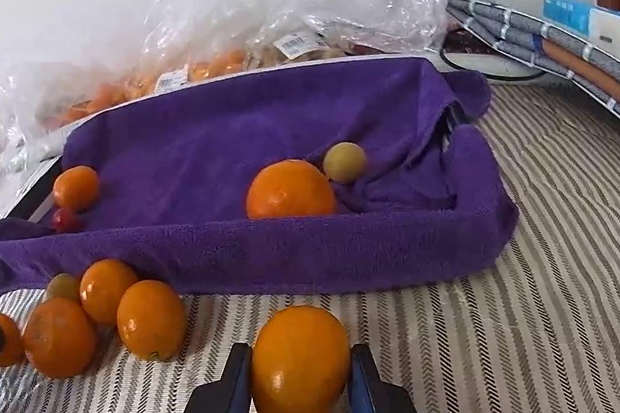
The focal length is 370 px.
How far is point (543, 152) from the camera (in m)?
0.206
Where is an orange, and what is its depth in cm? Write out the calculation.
Pixel: (301, 351)
Endpoints: (251, 370), (349, 370)
Apparent size = 349 − 251 = 98 px
Actual size ≈ 3.0 cm
Distance from the camera = focal length × actual size ÷ apparent size = 370 × 3.0 ÷ 98 = 11.3 cm
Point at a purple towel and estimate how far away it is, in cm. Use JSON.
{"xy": [431, 212], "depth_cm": 13.3}
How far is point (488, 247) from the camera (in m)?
0.138
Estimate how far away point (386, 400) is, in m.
0.087
